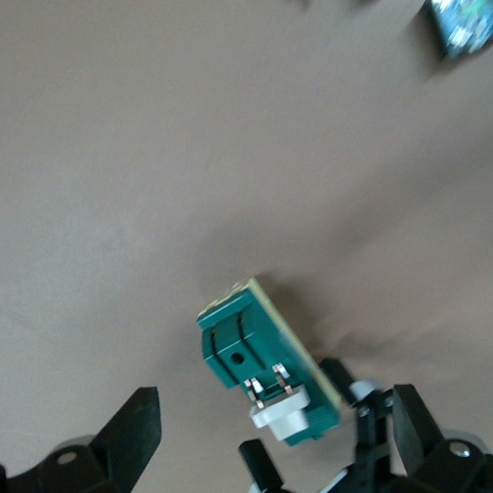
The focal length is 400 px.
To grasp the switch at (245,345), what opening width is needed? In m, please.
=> ~0.05 m
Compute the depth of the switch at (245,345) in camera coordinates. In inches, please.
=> ~10 in
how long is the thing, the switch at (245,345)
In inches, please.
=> ~5 in
